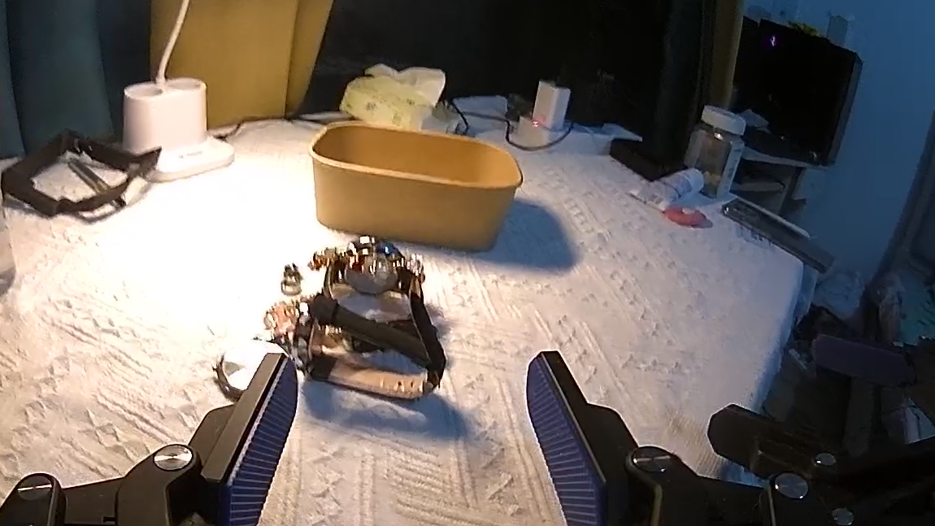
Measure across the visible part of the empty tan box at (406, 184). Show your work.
Physical size ≈ 14.7 cm
Endpoints: (312, 170), (512, 201)
Size in pixels = √((512 - 312)² + (201 - 170)²) = 202 px
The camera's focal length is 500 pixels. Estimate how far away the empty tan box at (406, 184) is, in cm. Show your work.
Distance from the camera = focal length · physical size / size in pixels = 500 · 14.7 / 202 = 36.4 cm
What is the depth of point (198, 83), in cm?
47.1
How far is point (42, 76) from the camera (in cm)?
38.9
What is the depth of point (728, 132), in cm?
55.4
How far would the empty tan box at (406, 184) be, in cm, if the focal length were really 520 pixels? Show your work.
Distance from the camera = focal length · physical size / size in pixels = 520 · 14.7 / 202 = 37.8 cm
